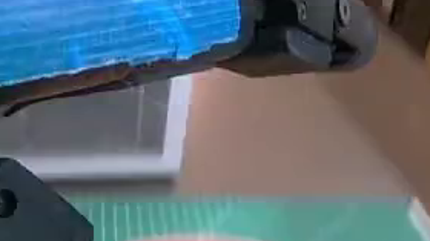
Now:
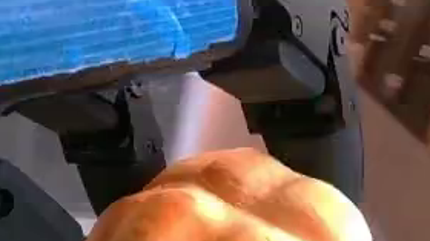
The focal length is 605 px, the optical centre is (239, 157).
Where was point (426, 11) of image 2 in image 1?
out of view
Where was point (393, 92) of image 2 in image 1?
[391, 9]
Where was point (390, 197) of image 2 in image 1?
[388, 118]
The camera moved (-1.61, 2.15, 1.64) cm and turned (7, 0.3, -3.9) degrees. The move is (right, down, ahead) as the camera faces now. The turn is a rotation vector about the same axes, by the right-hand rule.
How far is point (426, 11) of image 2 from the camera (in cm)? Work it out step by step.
Match in image 1: out of view, so can't triangulate
Estimated depth ≈ 298.4 cm
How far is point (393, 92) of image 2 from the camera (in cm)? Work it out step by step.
Match in image 1: (391, 9)
Lens distortion: small
Corrected for the turn = (391, 9) rotated by (-7, -0.3, 3.9) degrees = (392, 96)
Shift in y = 96 - 92 = 4 px, too small to triangulate
Estimated depth ≈ 319.2 cm
